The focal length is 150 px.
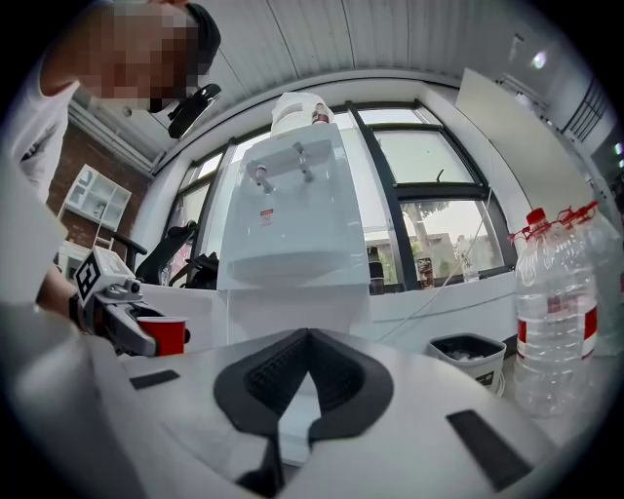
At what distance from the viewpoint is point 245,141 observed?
5.502 feet

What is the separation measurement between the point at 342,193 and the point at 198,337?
421 millimetres

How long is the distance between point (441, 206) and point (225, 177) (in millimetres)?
2136

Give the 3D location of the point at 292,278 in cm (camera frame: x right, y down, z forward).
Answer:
(-3.2, 3.8, 23.0)

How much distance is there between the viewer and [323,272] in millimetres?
219

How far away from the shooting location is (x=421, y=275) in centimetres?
65.3

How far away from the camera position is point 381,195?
90.4 cm

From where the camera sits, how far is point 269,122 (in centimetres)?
154.5

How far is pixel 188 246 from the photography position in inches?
55.70

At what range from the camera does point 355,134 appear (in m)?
1.168

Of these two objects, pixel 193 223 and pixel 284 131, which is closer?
pixel 284 131

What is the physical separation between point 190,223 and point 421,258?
1.726 m

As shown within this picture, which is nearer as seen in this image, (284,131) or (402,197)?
(284,131)

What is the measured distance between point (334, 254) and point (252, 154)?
0.391m

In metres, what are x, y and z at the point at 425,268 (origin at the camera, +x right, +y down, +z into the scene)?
(0.573, 0.073, 0.639)

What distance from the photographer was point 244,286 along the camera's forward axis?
9.84 inches

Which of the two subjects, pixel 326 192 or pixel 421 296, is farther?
pixel 421 296

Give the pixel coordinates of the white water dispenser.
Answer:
(291,210)
